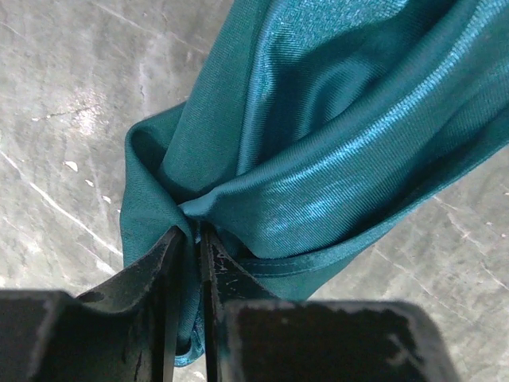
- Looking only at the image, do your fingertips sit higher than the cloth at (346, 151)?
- No.
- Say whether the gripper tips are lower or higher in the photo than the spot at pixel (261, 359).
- Higher.
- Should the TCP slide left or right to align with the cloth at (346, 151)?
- Right.
